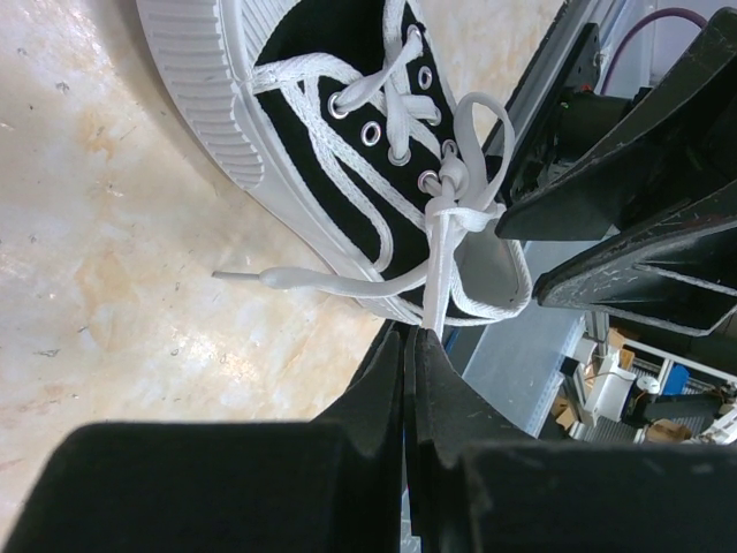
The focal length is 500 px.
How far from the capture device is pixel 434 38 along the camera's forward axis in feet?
0.92

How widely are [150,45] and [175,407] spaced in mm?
142

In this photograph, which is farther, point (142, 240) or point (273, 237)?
point (273, 237)

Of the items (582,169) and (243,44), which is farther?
(582,169)

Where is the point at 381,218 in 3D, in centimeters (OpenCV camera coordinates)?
(0.6, -2.4, 20.2)

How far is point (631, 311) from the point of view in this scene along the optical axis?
189mm

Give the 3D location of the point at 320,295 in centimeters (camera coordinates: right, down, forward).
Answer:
(-2.5, 1.0, 27.1)

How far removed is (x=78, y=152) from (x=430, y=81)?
123mm

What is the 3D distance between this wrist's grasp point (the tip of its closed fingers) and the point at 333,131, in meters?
0.08

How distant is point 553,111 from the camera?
16.69 inches

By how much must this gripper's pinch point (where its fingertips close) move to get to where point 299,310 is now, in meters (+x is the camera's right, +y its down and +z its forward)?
(-0.049, -0.002, 0.114)

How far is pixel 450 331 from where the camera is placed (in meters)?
0.41

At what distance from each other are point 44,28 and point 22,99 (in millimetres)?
20

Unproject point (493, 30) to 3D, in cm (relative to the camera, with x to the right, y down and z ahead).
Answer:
(8.4, -16.6, 32.8)

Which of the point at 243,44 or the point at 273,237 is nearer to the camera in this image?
the point at 243,44

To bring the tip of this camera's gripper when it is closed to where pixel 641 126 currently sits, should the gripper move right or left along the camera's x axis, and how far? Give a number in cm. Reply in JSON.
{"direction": "right", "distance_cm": 9.5}

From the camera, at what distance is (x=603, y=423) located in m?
1.08

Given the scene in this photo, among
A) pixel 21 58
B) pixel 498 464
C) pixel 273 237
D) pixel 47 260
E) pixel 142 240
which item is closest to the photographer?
pixel 498 464

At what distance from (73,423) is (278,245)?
105 millimetres

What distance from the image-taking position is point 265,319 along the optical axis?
245mm

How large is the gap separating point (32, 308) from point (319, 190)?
10.0 centimetres

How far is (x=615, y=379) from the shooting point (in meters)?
0.98

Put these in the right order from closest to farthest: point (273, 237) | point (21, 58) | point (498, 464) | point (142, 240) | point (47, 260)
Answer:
point (498, 464), point (21, 58), point (47, 260), point (142, 240), point (273, 237)

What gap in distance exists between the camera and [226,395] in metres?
0.24

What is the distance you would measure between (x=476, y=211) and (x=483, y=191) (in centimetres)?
1.5

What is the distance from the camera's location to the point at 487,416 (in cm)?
8.4

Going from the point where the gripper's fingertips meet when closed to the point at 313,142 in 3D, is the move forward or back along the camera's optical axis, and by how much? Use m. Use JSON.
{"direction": "forward", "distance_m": 0.027}
